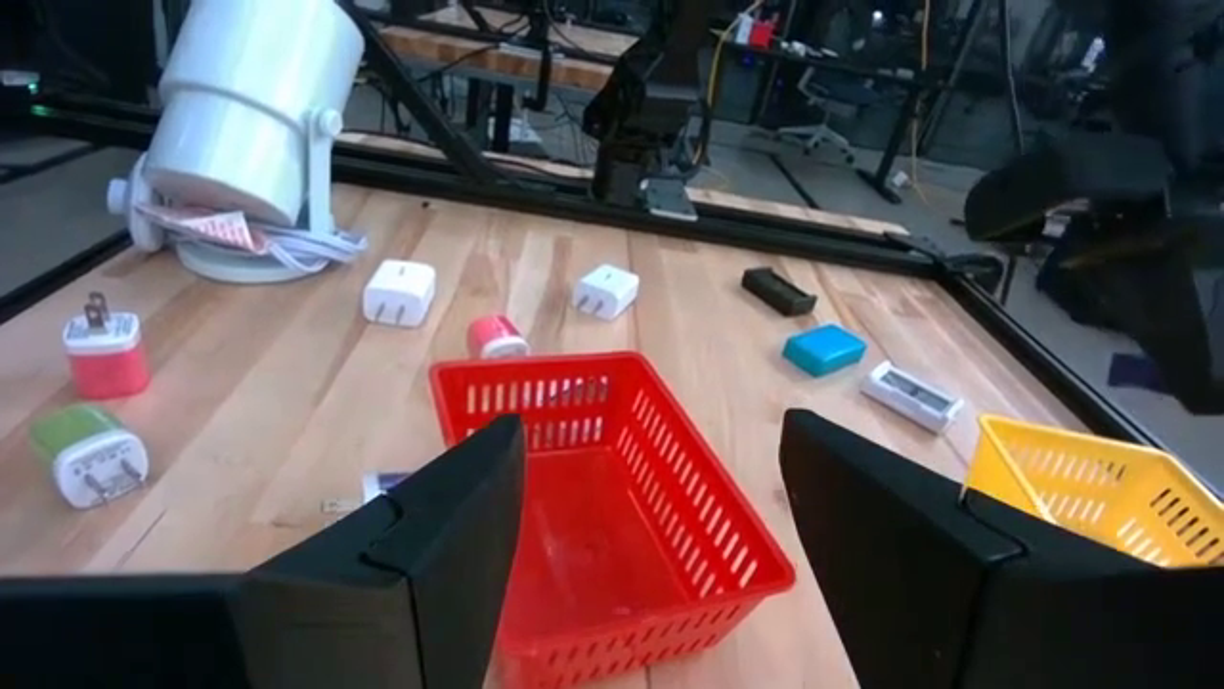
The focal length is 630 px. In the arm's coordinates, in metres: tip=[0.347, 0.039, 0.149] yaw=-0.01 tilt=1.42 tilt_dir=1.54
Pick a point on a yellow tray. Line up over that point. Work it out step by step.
Yellow tray: at (1112, 488)
Spot straight below the gripper: below the picture
Offset right in the picture ≈ 0.299 m
Offset up in the picture ≈ 0.182 m
Picture right, in the arm's axes = (cos(yaw), sin(yaw)) = (cos(-0.01), sin(-0.01)) = (1.000, -0.010)
Picture up, in the arm's axes = (-sin(yaw), cos(yaw)) = (0.010, 1.000)
Move = offset right · picture right + offset up · picture up = 0.299 · (1.000, -0.010) + 0.182 · (0.010, 1.000) = (0.301, 0.179) m
Goal = tip + move = (0.347, 0.039) + (0.301, 0.179) = (0.648, 0.218) m
Distance to move = √(0.301² + 0.179²) = 0.350 m
Lined up before the move (within 0.02 m)? 0.350 ≥ 0.02, so no
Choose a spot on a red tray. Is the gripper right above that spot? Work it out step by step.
Red tray: at (653, 563)
Spot straight below the gripper: below the picture
Offset right in the picture ≈ 0.031 m
Offset up in the picture ≈ 0.114 m
Picture right, in the arm's axes = (cos(yaw), sin(yaw)) = (cos(-0.01), sin(-0.01)) = (1.000, -0.010)
Picture up, in the arm's axes = (-sin(yaw), cos(yaw)) = (0.010, 1.000)
Move = offset right · picture right + offset up · picture up = 0.031 · (1.000, -0.010) + 0.114 · (0.010, 1.000) = (0.032, 0.114) m
Goal = tip + move = (0.347, 0.039) + (0.032, 0.114) = (0.379, 0.153) m
Distance to move = √(0.032² + 0.114²) = 0.118 m
Lined up (within 0.02 m)? 0.118 ≥ 0.02, so no
